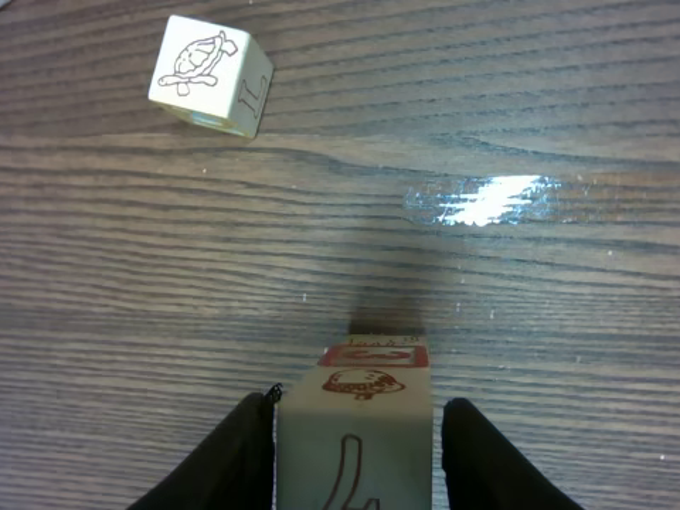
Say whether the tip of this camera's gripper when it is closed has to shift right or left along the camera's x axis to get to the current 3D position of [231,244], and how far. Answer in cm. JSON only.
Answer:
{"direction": "left", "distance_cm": 4.9}

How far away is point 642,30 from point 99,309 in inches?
9.44

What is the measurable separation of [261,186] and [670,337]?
165mm

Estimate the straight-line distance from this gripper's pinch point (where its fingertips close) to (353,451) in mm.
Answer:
17

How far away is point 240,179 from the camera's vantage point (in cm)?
18.7

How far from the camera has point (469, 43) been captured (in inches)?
6.84

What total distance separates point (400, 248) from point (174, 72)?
10.1cm

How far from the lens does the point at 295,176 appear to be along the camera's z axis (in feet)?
0.60

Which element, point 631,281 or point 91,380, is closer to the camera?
point 631,281

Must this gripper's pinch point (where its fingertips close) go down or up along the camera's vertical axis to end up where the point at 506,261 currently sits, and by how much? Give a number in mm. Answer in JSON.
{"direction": "up", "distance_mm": 32}

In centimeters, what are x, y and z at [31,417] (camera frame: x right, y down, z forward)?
(-12.9, 6.8, 20.0)

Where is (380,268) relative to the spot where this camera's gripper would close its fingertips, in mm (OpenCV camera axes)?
(10, -29, 83)

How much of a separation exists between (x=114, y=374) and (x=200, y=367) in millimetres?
37

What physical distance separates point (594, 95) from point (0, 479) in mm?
286

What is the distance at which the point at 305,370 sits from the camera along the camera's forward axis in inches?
7.16

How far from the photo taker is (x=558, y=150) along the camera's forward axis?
168mm

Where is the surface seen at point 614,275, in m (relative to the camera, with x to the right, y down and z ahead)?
(0.102, 0.008, 0.164)

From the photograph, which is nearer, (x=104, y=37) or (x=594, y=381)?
(x=594, y=381)

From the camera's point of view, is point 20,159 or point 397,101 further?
point 20,159

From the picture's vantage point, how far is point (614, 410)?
163 millimetres

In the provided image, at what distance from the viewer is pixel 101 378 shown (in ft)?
0.64

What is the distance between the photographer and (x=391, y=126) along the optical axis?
0.18 metres

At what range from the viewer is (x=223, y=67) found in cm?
15.8

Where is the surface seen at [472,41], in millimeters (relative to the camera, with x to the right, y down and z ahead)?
(51, -82, 173)

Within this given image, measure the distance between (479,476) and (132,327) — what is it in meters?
0.16
